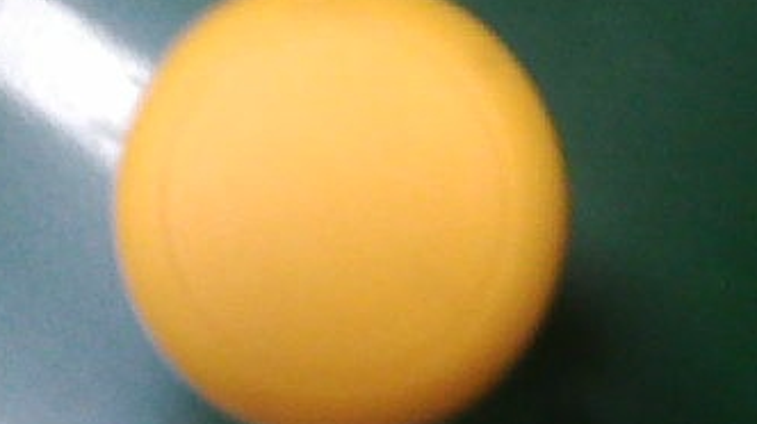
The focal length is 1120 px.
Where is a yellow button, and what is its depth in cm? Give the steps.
Location: (340, 183)
Opposite edges: (138, 121), (551, 298)
Size in pixels = sqrt((551 - 138)^2 + (298 - 121)^2) = 449 px
Real size: about 3.8 cm
Depth = focal length * real size / size in pixels = 1120 * 3.8 / 449 = 9.5 cm
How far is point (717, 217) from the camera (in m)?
0.160
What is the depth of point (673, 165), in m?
0.161
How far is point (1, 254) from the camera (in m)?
0.167
